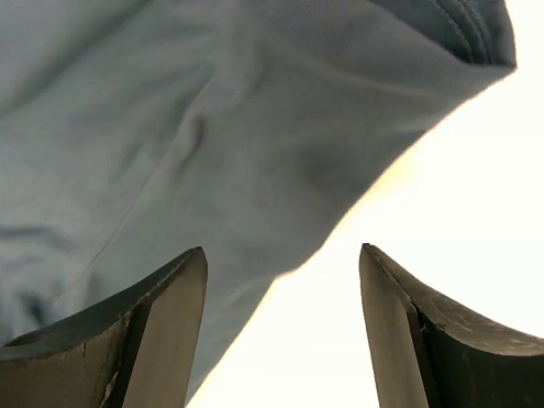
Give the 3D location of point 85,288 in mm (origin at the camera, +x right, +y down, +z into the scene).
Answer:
(-104, 47, 247)

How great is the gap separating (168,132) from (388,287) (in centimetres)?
11.6

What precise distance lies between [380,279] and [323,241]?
90mm

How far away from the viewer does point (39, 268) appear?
0.820ft

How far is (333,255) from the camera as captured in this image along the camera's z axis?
0.222 meters

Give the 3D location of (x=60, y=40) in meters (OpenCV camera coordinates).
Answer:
(-0.078, -0.061, 0.164)

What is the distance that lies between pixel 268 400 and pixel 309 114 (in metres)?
0.232

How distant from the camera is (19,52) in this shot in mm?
167

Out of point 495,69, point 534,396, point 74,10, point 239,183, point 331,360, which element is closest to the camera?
point 534,396

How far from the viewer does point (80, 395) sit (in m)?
0.066

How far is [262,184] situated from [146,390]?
0.360 feet

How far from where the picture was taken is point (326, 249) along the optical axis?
8.65 inches

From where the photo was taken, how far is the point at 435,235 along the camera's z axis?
0.658 feet

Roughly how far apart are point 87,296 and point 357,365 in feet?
0.544

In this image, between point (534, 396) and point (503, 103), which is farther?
point (503, 103)

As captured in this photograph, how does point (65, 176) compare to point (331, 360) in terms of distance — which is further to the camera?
point (331, 360)

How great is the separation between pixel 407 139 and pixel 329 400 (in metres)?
0.209

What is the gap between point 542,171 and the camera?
170 mm

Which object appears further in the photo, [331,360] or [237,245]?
[331,360]

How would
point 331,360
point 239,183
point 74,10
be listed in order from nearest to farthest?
point 74,10, point 239,183, point 331,360

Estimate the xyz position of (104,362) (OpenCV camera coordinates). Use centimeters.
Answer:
(-2.8, 2.6, 7.4)

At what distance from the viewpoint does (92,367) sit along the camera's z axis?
2.75 inches

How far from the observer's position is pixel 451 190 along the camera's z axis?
0.608ft
